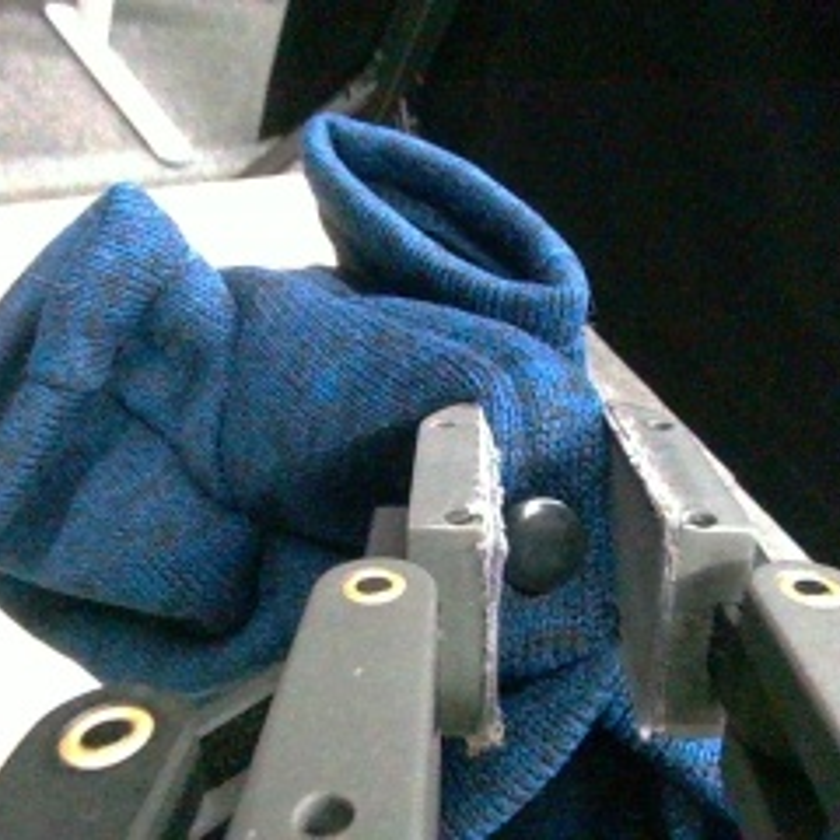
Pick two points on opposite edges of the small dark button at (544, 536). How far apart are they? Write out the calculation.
Actual size ≈ 1.3 cm
Edge pixels: (544, 498), (544, 593)
Apparent size = 593 − 498 = 95 px
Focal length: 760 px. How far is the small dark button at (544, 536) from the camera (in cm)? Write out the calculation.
Distance from the camera = focal length × actual size ÷ apparent size = 760 × 1.3 ÷ 95 = 10.4 cm
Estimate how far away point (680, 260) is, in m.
1.38
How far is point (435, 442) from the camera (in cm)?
9.3
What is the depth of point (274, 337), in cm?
11.9
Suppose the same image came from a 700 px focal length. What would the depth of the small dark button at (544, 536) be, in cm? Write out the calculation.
Distance from the camera = focal length × actual size ÷ apparent size = 700 × 1.3 ÷ 95 = 9.6 cm
